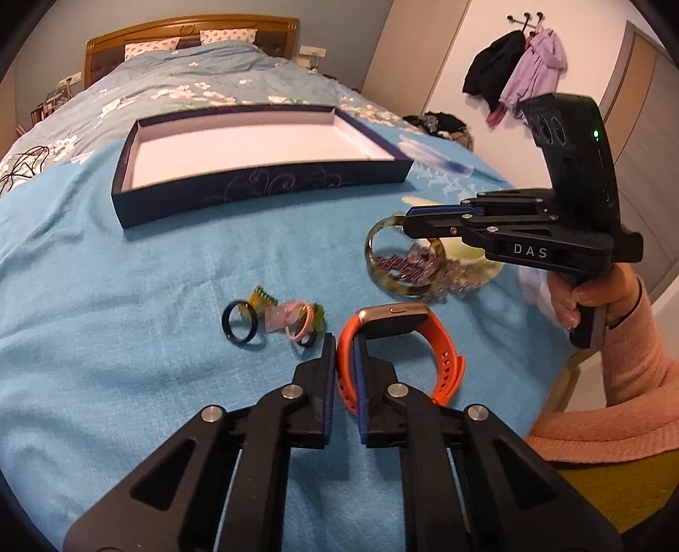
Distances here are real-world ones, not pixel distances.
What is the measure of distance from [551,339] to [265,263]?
0.269m

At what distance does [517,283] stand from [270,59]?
6.489 feet

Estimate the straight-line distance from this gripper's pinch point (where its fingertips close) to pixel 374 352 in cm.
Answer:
2.5

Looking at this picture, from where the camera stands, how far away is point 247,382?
0.113m

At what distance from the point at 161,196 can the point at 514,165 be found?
1.784 metres

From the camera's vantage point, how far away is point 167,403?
92mm

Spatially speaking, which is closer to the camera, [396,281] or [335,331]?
[335,331]

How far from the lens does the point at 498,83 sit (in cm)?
104.4

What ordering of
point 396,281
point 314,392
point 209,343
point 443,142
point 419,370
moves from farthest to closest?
point 443,142
point 396,281
point 419,370
point 209,343
point 314,392

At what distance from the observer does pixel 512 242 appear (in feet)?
0.405

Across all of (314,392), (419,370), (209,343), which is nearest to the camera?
(314,392)

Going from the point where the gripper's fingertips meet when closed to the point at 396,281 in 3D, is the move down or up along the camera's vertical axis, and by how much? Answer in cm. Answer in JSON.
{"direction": "up", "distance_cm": 3.0}

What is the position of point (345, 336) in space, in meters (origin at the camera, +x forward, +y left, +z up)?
(0.117, -0.001, -0.029)

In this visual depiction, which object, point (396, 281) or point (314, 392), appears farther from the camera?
point (396, 281)

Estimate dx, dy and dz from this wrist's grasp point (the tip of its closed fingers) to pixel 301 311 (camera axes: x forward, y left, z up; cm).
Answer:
(0.4, 2.1, 1.5)

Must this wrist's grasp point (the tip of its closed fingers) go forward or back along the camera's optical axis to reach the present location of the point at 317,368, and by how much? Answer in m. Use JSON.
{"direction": "back", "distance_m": 0.040}

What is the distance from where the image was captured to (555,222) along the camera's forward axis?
116 millimetres

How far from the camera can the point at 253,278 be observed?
15.5cm

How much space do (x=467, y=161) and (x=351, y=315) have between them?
47.0 cm

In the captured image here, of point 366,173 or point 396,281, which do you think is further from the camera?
point 366,173

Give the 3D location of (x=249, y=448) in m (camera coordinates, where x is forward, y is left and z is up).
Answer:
(0.051, 0.023, -0.043)

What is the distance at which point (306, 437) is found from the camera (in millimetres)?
63

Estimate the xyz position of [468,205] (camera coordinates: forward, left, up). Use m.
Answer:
(0.170, -0.092, 0.049)

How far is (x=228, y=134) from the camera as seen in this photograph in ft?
0.890

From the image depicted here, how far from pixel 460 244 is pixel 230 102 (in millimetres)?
653

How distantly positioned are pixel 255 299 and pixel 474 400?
0.146m

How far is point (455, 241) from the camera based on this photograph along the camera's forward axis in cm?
24.4
